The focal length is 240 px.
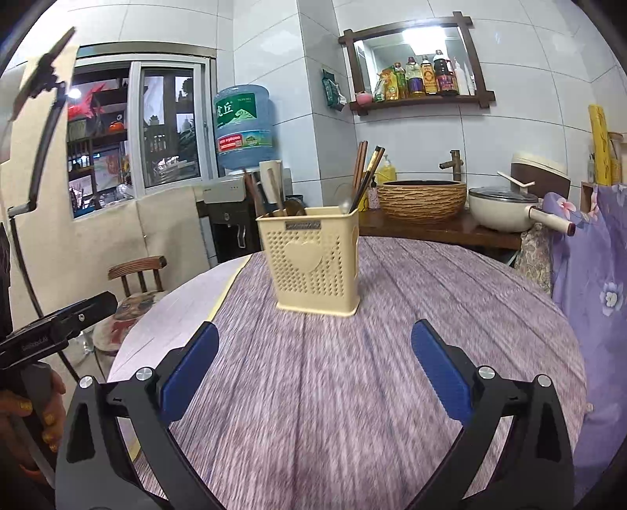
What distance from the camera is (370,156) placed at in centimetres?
121.1

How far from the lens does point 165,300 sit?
45.1 centimetres

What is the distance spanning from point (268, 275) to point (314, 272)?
0.700 ft

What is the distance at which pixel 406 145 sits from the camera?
1085mm

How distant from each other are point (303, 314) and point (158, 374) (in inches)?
12.22

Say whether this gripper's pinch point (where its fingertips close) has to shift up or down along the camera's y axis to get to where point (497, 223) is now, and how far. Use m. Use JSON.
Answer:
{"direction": "up", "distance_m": 0.132}

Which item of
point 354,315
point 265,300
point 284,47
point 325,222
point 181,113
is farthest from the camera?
point 181,113

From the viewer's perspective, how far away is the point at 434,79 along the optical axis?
80.0cm

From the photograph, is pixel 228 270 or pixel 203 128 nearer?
pixel 228 270

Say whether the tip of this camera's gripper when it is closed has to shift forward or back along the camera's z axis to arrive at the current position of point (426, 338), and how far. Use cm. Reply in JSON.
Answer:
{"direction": "back", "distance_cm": 3.4}

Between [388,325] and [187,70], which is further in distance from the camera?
[187,70]

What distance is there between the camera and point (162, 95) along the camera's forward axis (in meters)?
0.828

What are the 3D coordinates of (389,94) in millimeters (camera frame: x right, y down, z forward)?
(369, -776, 954)

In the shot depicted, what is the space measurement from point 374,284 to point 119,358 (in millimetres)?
469

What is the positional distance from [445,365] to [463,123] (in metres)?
1.235

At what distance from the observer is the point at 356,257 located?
13.83 inches

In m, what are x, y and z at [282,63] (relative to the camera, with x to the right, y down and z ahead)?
(-0.151, -0.895, 0.874)

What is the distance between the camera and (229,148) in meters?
0.900

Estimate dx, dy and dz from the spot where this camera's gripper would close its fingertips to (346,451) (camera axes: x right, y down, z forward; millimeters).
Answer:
(26, 131, 22)

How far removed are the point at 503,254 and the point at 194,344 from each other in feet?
2.853

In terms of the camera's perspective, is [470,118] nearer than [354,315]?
No

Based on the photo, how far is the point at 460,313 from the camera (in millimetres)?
307

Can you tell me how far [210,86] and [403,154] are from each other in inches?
42.89

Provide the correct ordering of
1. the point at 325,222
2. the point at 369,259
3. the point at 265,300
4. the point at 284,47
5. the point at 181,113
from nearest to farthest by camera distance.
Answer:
1. the point at 325,222
2. the point at 265,300
3. the point at 369,259
4. the point at 284,47
5. the point at 181,113

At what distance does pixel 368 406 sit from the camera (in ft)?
0.643

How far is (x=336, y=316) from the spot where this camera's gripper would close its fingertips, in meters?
0.235

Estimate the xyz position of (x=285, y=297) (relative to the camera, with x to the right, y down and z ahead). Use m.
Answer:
(-0.047, 0.071, 0.384)
